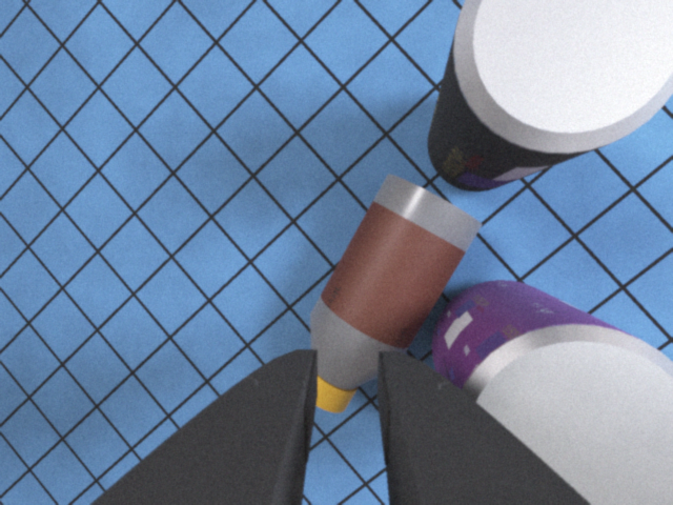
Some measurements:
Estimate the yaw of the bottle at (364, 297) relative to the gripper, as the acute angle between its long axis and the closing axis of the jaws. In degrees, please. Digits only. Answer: 62
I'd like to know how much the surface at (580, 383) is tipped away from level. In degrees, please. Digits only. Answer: 0
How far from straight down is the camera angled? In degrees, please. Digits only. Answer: 10
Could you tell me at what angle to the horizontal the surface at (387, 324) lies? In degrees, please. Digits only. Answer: 21
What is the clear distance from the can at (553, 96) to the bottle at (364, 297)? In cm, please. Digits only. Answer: 1.3
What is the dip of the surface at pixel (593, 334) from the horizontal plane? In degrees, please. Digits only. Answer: 45
